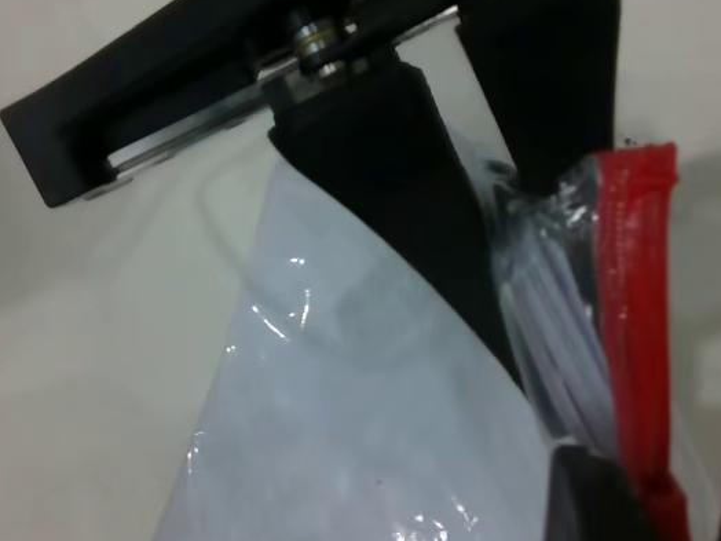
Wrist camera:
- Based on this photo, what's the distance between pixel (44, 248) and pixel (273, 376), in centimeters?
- Around 13.8 cm
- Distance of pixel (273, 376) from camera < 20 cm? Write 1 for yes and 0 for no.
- 0
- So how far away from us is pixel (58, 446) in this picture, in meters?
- Around 0.322 m
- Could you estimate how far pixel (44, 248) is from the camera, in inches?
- Around 14.4 in
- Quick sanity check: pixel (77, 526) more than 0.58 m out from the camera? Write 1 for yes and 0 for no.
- 0
